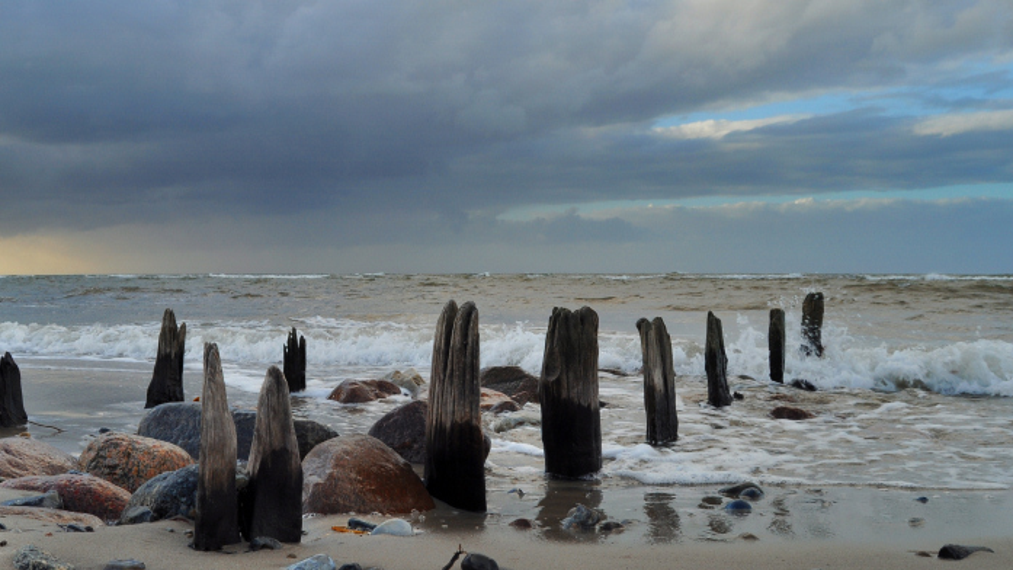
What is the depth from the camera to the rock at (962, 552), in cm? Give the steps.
Edge pixels: (940, 548), (993, 551)
Actual span across the line of sight ≈ 31.3 cm
Span in pixels = √((993 - 940)² + (551 - 548)²) = 53 px
Focal length ≈ 840 px
Depth = focal length · actual span / span in pixels = 840 · 31.3 / 53 = 496.1 cm
